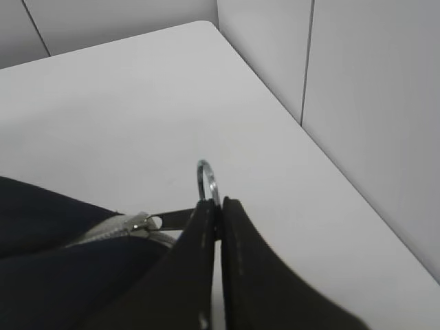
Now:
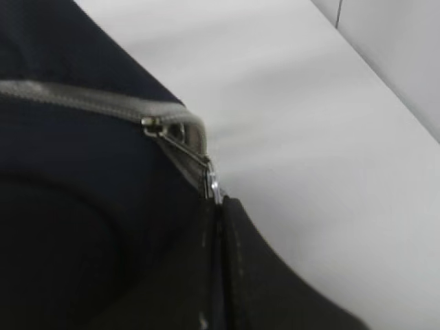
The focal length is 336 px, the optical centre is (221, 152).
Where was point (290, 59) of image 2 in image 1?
[264, 155]
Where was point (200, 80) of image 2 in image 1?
[184, 177]
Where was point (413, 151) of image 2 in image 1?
[378, 242]
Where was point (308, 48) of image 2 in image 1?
[278, 145]
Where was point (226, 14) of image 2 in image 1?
[205, 113]
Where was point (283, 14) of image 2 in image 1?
[254, 113]
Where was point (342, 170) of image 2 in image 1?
[318, 263]
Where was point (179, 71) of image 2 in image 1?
[165, 170]
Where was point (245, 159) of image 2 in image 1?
hidden
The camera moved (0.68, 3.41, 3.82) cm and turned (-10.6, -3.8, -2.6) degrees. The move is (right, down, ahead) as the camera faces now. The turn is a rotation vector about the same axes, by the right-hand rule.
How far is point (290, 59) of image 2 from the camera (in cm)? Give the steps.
Same point in image 1: (264, 155)
Lens distortion: small
Corrected for the turn = (264, 155) rotated by (10.6, 3.8, 2.6) degrees = (289, 94)
Parallax in y = 94 - 59 = 35 px
Pixels from centre = 94 - 152 = -58 px
Depth = (focal length * move down - pixels from centre * move ahead) / parallax = (336 * 3.41 - (-58) * 3.82) / 35 = (1145.76 - (-221.56)) / 35 = 1367.32 / 35 = 39.1 cm
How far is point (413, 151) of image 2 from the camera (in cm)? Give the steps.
Same point in image 1: (378, 242)
Lens distortion: small
Corrected for the turn = (378, 242) rotated by (10.6, 3.8, 2.6) degrees = (397, 187)
Parallax in y = 187 - 151 = 36 px
Pixels from centre = 187 - 152 = 35 px
Depth = (focal length * move down - pixels from centre * move ahead) / parallax = (336 * 3.41 - 35 * 3.82) / 36 = (1145.76 - 133.7) / 36 = 1012.06 / 36 = 28.1 cm
